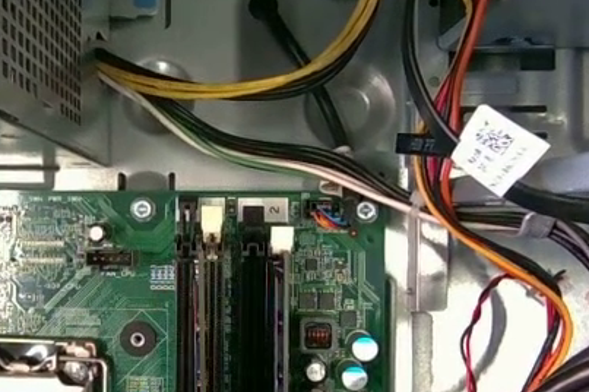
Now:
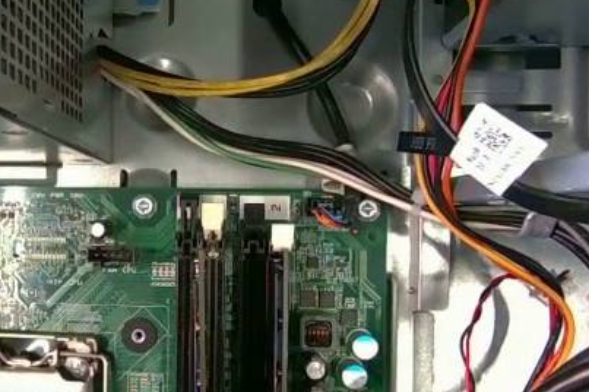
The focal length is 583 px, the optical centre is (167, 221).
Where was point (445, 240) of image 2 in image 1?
[442, 241]
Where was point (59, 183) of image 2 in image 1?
[56, 187]
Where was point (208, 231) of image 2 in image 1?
[207, 234]
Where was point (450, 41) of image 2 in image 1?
[446, 43]
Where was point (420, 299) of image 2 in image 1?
[418, 300]
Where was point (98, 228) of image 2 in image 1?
[96, 232]
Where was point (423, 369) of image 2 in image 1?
[421, 369]
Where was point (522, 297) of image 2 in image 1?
[519, 297]
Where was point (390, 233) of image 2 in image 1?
[389, 234]
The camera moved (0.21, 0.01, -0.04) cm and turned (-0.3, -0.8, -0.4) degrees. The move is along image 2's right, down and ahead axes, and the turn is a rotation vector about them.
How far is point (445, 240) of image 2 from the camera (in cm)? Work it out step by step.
Match in image 1: (442, 241)
Lens distortion: small
Without the rotation = (442, 241) rotated by (0.3, 0.8, 0.4) degrees = (452, 240)
Shift in x = 452 − 445 = 7 px, too small to triangulate
Depth ≈ 18.8 cm
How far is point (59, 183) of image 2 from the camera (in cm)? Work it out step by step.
Match in image 1: (56, 187)
Lens distortion: small
Without the rotation = (56, 187) rotated by (0.3, 0.8, 0.4) degrees = (65, 183)
Shift in x = 65 − 59 = 6 px, too small to triangulate
Depth ≈ 20.2 cm
